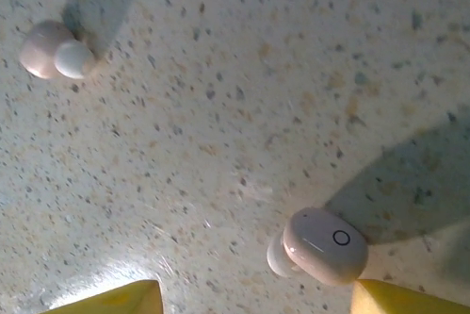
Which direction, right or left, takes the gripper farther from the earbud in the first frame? left
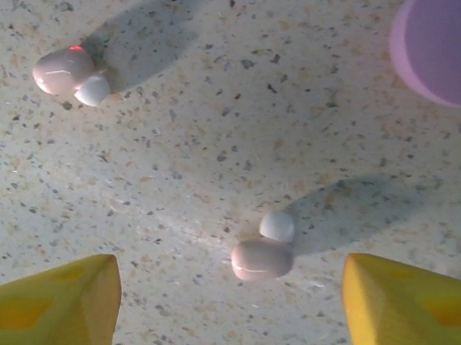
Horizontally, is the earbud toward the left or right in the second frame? left
